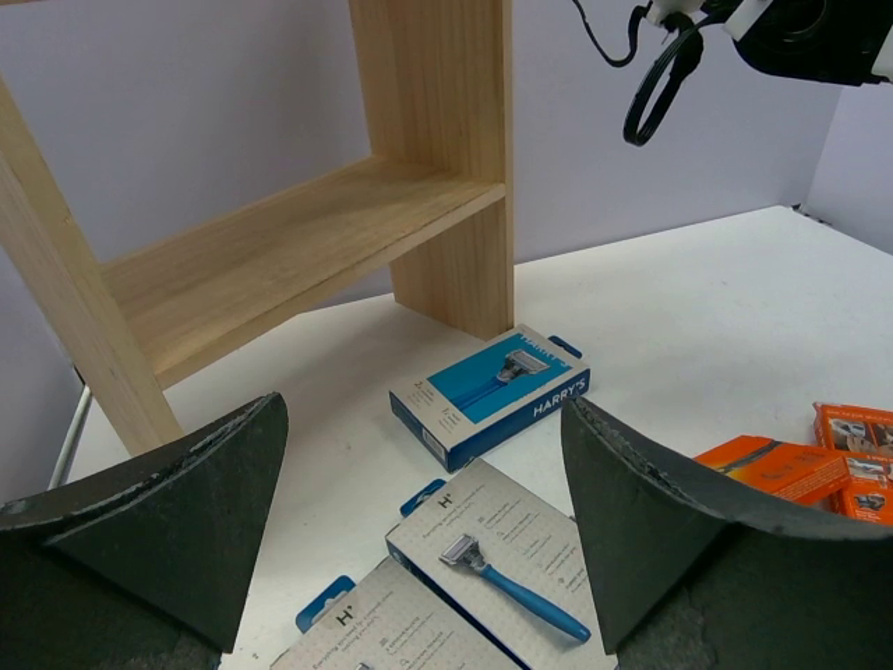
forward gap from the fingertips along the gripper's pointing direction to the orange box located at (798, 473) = 0.106 m.
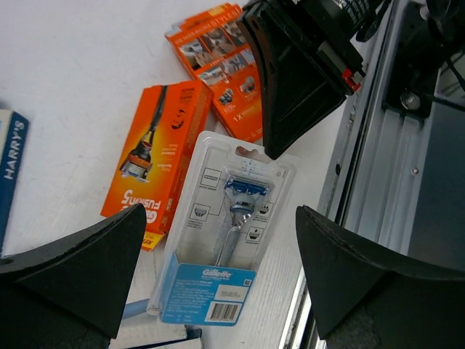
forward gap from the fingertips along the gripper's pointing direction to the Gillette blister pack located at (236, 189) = 0.070 m.
